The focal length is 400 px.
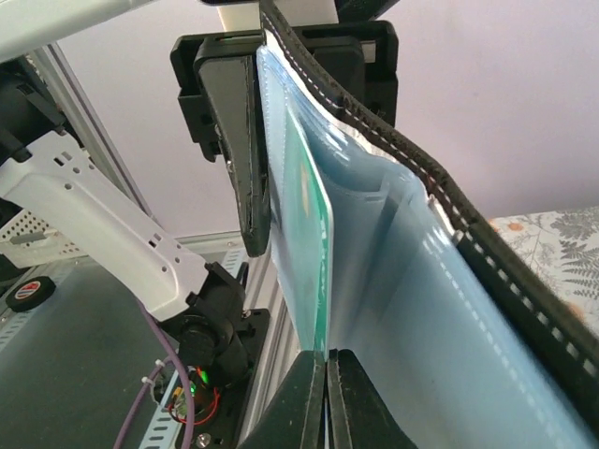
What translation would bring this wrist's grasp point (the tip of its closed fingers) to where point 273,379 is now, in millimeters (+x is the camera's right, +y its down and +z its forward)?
(-39, 154, 396)

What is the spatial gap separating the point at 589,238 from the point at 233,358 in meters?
0.503

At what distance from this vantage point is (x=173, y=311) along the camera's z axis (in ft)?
1.320

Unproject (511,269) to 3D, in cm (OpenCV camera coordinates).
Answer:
(3.4, 0.7, 6.3)

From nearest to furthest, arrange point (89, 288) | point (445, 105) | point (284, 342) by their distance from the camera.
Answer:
point (284, 342)
point (445, 105)
point (89, 288)

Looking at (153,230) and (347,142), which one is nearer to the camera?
(347,142)

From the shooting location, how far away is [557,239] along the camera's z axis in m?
0.548

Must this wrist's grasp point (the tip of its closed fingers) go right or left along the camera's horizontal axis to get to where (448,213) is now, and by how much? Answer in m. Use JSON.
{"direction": "right", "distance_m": 0.020}

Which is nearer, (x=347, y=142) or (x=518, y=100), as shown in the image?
(x=347, y=142)

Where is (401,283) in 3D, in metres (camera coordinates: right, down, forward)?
(0.024, 0.014, 0.093)

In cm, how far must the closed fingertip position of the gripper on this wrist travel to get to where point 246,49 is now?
13.3

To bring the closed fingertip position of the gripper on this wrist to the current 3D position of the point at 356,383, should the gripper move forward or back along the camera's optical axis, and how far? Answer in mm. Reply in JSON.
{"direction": "back", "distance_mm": 23}

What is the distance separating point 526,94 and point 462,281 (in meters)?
0.588

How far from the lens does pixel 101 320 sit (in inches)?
26.31

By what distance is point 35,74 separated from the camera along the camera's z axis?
1.153 ft

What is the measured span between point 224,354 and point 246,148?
14.30 inches

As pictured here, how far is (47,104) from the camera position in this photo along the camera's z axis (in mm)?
351

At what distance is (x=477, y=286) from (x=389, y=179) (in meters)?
0.031

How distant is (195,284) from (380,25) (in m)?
0.310

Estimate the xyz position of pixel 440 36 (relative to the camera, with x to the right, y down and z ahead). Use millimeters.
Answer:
(188, -251, 523)

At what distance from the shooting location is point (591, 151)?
575 mm

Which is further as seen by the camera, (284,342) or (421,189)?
(284,342)

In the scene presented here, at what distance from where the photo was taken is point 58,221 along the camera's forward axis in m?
0.360

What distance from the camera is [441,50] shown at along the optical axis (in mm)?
533

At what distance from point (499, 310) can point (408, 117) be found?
1.872 ft

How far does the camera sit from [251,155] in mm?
140

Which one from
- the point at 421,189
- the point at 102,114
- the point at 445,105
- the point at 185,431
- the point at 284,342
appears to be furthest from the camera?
the point at 102,114
